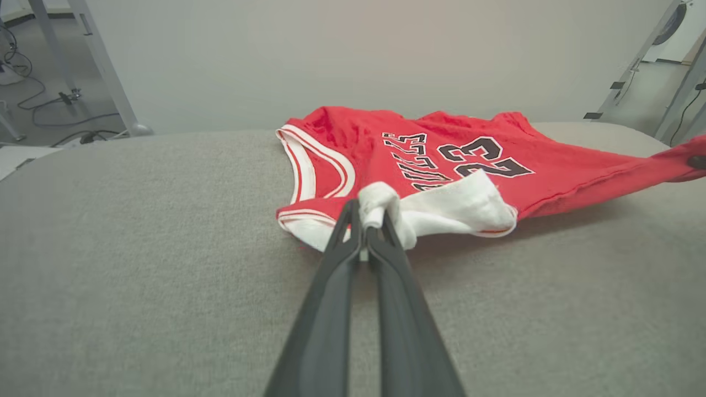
Depth estimate for point [95, 206], please. Roughly is fine.
Answer: 0.25 metres
Depth estimate for point [57, 318], please. Roughly is fine.
Answer: 0.17 metres
Depth estimate for point [447, 240], please. Roughly is fine.
Answer: 0.25 metres
